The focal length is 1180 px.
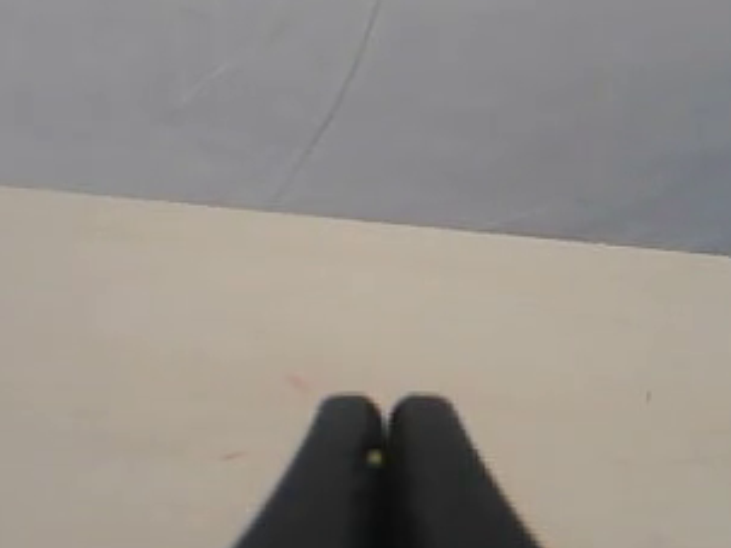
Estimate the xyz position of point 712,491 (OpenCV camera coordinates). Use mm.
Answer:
(149, 92, 522)

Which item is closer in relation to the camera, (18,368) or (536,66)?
(18,368)

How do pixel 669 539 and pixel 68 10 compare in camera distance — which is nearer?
pixel 669 539

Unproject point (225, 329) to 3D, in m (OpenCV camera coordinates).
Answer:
(-0.071, 0.028, 0.608)

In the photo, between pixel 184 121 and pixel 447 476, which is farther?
pixel 184 121

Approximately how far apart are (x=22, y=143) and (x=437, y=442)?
809 mm

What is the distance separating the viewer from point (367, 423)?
0.113 m

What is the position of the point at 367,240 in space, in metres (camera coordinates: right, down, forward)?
(0.001, -0.021, 0.727)

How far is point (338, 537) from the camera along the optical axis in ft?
0.296

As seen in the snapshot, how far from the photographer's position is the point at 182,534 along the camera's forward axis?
0.463 m

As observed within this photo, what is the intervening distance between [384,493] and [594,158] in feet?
2.637

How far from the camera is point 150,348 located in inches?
23.00

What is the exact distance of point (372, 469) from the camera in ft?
0.331

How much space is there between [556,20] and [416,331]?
32.2 cm

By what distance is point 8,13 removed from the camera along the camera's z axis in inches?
32.83

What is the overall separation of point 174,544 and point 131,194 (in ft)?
1.536

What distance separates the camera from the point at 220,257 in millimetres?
683

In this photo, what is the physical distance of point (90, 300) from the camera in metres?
0.624

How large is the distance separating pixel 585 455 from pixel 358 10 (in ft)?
1.370

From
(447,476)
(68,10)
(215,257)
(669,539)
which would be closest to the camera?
(447,476)

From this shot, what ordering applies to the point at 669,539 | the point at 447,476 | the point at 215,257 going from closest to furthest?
the point at 447,476 < the point at 669,539 < the point at 215,257

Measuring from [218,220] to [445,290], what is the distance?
15.4 cm

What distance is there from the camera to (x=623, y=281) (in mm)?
708
